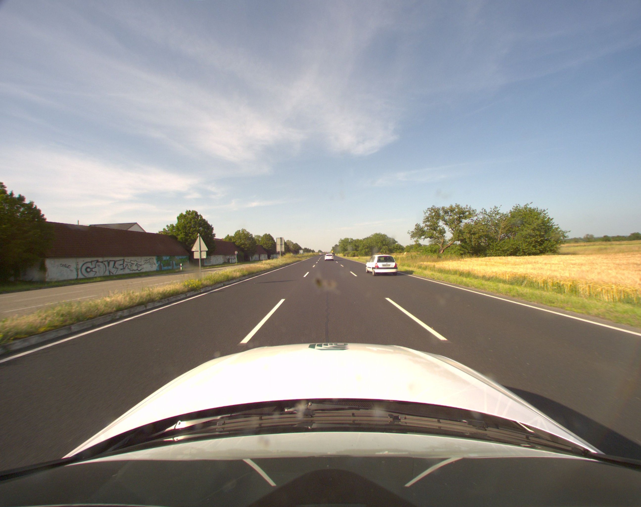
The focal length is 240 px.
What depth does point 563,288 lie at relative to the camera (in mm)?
9830

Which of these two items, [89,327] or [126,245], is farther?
[126,245]

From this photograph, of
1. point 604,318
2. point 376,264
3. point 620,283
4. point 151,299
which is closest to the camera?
point 604,318

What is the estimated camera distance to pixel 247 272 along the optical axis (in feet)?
53.5

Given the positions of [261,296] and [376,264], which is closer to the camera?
[261,296]

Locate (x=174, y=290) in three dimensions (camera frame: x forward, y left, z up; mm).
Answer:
(8751, 5489, -1371)

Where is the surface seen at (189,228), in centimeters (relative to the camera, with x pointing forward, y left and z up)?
(4820, 2725, 461)

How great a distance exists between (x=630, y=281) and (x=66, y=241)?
44.4 m

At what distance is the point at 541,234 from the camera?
108 ft

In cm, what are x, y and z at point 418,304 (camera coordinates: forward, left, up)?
(706, -276, -153)

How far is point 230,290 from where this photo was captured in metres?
10.5

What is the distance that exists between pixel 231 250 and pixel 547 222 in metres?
69.0

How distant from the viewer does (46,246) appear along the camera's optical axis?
23.4m

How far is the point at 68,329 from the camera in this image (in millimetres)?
4898

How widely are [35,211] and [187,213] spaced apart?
2800cm

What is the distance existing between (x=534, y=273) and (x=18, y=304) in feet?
74.5

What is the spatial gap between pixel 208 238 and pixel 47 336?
160 ft

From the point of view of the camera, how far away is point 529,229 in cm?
3137

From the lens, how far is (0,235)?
19.7 metres

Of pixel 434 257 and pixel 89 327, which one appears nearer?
pixel 89 327

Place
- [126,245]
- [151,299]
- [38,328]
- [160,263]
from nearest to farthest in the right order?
[38,328]
[151,299]
[126,245]
[160,263]

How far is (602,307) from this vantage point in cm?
578

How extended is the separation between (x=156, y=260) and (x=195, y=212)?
1462 centimetres
